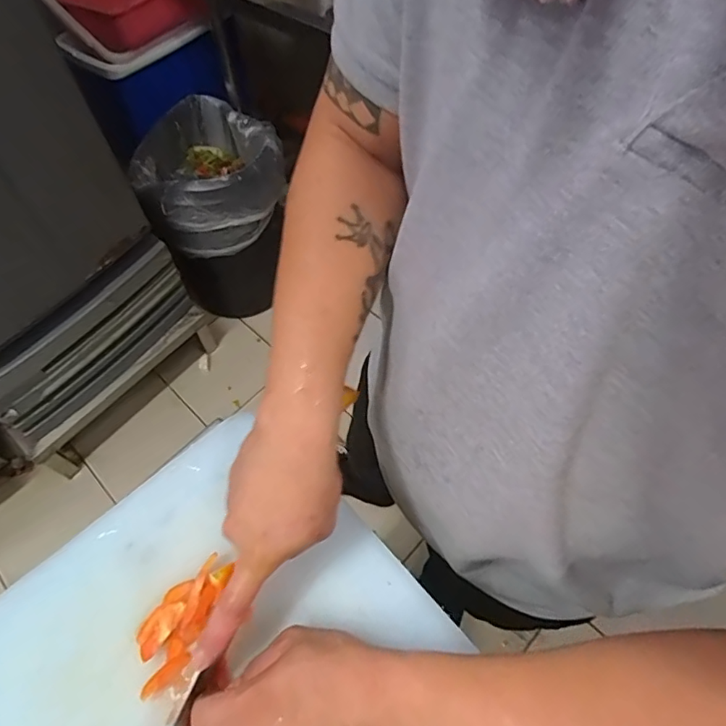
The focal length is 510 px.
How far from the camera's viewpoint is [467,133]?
0.768ft

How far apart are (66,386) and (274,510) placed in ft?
3.45

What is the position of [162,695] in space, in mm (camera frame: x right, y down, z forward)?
(-151, 246, 387)

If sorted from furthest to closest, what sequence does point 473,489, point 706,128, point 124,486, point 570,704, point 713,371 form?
1. point 124,486
2. point 473,489
3. point 570,704
4. point 713,371
5. point 706,128

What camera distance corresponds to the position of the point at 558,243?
0.701 ft

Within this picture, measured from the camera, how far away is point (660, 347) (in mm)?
215

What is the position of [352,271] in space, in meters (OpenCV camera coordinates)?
(-0.009, -0.065, 0.356)

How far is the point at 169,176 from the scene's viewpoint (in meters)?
1.35

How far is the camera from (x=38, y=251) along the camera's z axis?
89.8cm

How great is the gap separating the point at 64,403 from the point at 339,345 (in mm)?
1107

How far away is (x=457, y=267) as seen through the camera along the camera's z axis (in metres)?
0.28

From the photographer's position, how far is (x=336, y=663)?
345 mm

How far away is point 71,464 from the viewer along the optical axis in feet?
4.39

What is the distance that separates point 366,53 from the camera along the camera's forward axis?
0.29m

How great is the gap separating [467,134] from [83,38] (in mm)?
1384

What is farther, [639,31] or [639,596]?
[639,596]

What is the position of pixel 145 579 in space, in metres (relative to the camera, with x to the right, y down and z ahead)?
(-0.183, 0.180, 0.428)

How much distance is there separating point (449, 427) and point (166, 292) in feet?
3.67

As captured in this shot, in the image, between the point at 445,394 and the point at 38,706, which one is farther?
the point at 38,706

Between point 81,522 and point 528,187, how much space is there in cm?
148.4

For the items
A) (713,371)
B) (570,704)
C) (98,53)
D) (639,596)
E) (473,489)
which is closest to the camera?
(713,371)

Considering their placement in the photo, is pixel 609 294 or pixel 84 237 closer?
pixel 609 294

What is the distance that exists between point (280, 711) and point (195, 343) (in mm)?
1353
